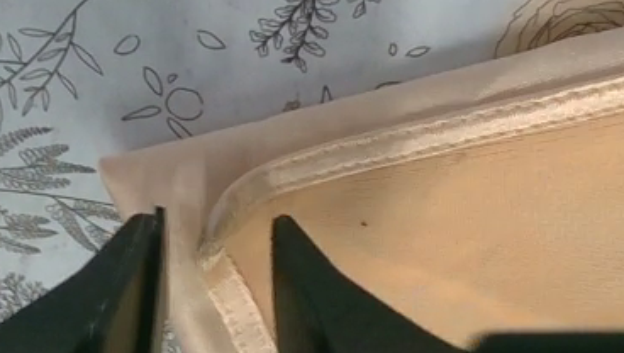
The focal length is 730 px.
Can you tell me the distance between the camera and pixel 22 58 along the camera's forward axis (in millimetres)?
153

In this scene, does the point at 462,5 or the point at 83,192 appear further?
the point at 83,192

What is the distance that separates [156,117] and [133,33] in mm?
20

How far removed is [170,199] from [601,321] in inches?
3.95

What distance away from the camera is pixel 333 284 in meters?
0.10

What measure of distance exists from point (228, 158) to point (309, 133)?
0.02 metres

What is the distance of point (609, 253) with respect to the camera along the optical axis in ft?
0.54

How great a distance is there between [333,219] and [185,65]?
0.150ft

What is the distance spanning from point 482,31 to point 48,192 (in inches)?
4.12

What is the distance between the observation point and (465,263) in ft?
0.55

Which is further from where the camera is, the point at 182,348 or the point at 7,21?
the point at 182,348

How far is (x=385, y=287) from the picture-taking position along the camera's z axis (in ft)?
0.56

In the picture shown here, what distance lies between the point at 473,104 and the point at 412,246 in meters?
0.04

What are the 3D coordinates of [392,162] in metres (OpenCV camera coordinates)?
(0.016, -0.003, 0.150)

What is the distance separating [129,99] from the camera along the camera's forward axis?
0.516ft

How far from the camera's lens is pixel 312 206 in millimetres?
157

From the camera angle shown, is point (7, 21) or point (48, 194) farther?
point (48, 194)

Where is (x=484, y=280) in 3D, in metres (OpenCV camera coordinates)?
(0.037, 0.023, 0.169)

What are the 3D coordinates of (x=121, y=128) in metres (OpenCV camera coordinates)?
(-0.043, -0.011, 0.161)

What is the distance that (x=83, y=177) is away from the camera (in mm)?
168

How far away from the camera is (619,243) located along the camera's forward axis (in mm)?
164
